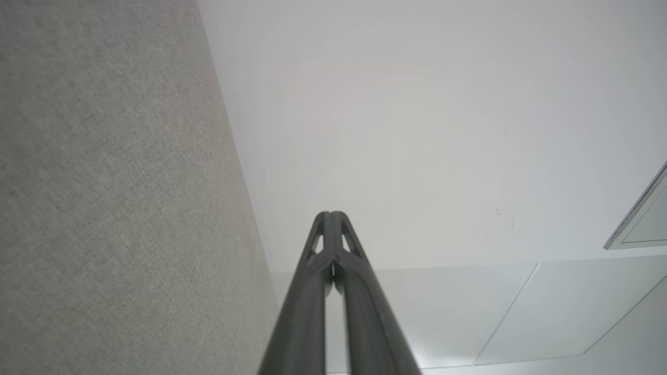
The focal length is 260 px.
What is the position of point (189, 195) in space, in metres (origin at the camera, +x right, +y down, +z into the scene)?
(-0.140, 0.018, 0.255)

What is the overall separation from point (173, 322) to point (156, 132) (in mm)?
166

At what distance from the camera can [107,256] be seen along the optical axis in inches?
6.28

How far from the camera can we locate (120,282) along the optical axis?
0.169 m

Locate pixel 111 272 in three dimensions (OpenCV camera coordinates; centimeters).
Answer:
(-14.2, 6.3, 16.2)

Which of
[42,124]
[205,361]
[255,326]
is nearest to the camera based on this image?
[42,124]

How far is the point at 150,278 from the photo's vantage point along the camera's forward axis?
196 mm

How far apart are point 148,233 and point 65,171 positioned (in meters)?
0.076

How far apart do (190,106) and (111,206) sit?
143 millimetres

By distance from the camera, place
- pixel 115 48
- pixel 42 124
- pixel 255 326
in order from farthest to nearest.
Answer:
1. pixel 255 326
2. pixel 115 48
3. pixel 42 124

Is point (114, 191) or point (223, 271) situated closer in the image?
point (114, 191)

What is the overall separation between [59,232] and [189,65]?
0.682 ft

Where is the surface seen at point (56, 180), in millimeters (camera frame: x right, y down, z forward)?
(-145, 2, 130)

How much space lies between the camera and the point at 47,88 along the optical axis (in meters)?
0.127

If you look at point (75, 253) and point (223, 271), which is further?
point (223, 271)

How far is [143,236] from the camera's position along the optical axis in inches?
7.47

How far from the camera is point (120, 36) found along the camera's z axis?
0.178 m

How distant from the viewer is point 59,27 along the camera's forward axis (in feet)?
0.440

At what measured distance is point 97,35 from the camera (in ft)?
0.522

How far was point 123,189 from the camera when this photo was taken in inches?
6.83

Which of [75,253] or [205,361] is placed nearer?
[75,253]

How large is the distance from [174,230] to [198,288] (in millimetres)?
76

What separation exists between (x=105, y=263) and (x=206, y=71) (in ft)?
0.810
